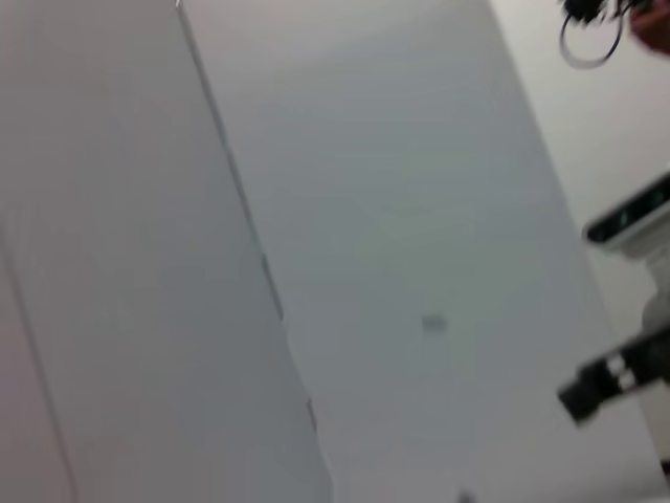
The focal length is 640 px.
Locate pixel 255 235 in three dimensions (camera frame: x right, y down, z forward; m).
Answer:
(-0.103, -0.028, 0.914)

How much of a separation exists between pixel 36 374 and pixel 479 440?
55.0cm

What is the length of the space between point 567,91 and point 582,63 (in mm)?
91

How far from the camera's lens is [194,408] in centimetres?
68.1

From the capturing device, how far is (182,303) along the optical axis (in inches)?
28.30

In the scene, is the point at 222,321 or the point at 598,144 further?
the point at 598,144

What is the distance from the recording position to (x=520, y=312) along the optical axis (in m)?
0.81

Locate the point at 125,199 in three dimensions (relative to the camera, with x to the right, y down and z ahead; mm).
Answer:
(-217, -59, 687)

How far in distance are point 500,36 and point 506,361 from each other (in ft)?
1.35

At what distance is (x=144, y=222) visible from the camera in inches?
27.72

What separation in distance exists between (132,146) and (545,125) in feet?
4.76

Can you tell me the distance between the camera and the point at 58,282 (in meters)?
0.57

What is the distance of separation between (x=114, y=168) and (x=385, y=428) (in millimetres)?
483

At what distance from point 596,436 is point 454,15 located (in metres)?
0.56

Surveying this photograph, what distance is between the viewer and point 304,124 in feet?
2.94

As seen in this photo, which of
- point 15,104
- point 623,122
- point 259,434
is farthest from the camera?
point 623,122

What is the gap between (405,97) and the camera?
85.2 centimetres

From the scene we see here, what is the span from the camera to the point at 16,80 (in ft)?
1.97

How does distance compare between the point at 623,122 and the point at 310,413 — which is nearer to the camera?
the point at 310,413

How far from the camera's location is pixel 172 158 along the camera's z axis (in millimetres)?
797

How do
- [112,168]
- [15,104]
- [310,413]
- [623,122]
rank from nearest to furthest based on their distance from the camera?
[15,104] < [112,168] < [310,413] < [623,122]

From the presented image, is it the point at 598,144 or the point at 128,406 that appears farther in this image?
the point at 598,144

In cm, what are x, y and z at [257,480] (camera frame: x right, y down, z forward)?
(-8.2, 26.2, 74.3)
